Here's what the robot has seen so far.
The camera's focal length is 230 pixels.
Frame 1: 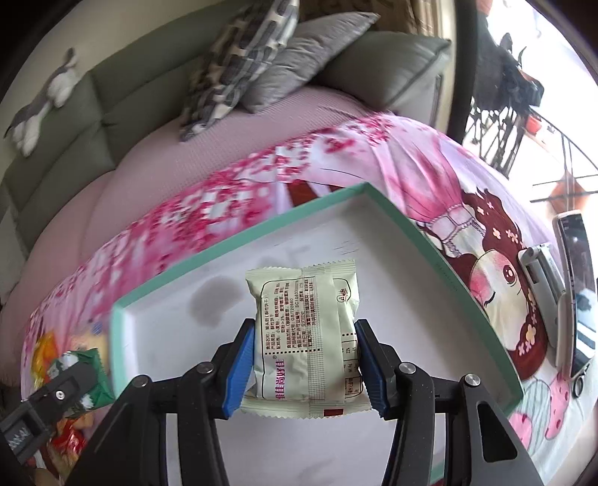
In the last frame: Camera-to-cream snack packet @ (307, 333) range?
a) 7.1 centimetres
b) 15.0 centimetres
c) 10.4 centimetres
c)
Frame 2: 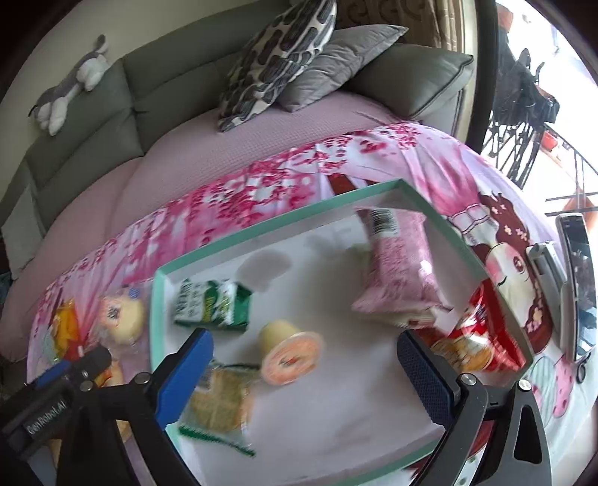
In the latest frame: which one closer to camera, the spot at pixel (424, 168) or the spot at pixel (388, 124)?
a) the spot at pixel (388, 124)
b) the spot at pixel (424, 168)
b)
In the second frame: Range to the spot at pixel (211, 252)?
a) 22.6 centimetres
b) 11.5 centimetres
a)
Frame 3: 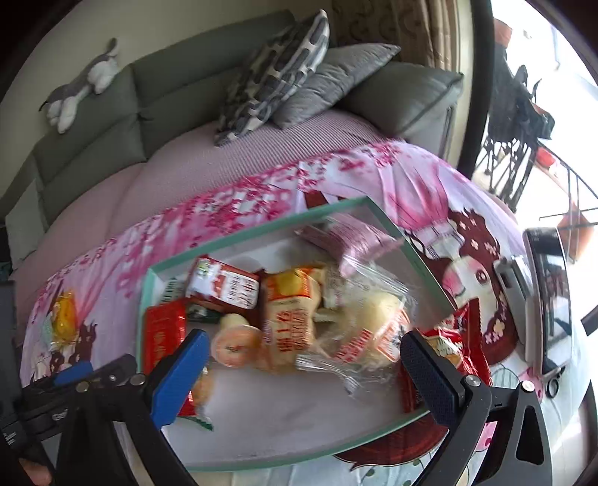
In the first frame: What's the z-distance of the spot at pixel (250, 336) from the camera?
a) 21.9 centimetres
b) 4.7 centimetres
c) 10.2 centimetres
c)
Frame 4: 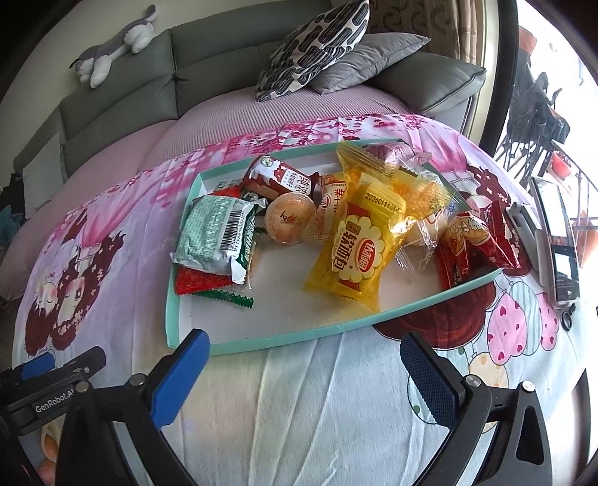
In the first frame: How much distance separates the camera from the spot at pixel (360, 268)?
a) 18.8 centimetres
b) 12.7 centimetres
a)
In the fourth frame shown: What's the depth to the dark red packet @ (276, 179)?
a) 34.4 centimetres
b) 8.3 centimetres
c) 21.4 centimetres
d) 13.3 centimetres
c)
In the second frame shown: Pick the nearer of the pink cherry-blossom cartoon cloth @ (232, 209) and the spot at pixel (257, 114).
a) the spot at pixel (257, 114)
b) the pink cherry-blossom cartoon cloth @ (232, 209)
b)
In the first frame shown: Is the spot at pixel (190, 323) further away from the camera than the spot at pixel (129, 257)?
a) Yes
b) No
b)
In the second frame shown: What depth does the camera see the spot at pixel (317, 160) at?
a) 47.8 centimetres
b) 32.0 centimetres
b)
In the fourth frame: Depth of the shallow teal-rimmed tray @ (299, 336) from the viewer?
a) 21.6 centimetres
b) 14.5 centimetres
b)
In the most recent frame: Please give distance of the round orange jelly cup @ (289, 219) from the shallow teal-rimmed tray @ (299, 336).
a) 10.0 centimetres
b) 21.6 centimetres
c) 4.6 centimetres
a)
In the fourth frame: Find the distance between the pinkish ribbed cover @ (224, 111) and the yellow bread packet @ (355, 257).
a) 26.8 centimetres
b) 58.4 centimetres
b)
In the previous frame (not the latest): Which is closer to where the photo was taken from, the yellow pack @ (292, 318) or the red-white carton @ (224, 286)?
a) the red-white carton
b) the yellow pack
b)
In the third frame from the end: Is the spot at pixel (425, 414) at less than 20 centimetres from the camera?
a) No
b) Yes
b)
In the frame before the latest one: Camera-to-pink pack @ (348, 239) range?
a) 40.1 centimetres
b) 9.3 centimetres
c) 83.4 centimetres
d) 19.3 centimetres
d)
